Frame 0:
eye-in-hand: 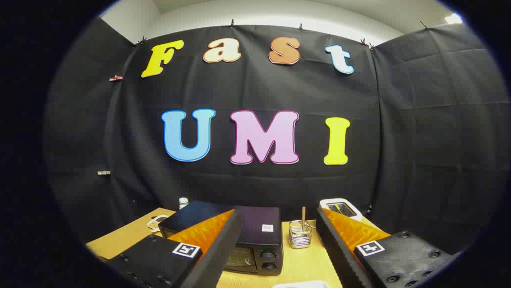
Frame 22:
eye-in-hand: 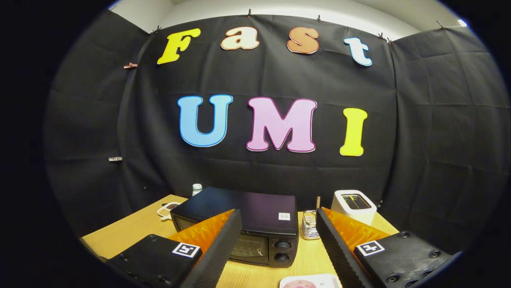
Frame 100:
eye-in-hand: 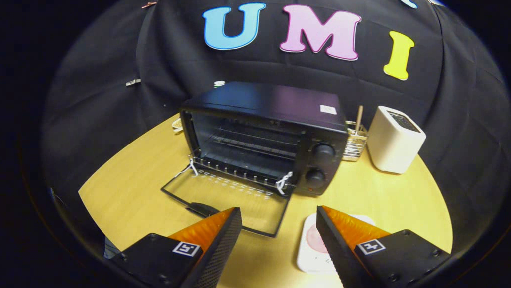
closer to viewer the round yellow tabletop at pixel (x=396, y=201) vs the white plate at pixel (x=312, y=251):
The white plate
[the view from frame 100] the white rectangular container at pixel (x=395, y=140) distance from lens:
12 inches
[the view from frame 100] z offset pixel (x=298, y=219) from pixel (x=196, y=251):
8 inches
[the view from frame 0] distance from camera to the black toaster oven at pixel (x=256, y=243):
12 inches
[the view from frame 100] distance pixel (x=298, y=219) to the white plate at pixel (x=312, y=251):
3 inches
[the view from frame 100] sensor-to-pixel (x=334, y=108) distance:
11 inches
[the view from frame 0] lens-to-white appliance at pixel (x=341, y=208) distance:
20 inches
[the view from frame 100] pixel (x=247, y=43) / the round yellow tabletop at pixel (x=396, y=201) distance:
35 inches
